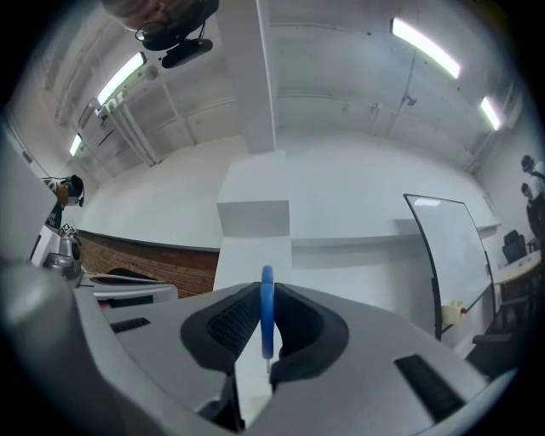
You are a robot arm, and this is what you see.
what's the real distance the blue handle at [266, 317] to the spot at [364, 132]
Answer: Approx. 240.2 cm
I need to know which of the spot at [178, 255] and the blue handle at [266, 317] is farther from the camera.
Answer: The spot at [178, 255]
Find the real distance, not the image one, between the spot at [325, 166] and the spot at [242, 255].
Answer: Approx. 101.5 cm
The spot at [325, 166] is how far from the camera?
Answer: Approx. 106.7 cm
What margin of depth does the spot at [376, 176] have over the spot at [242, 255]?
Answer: Approx. 28.4 cm
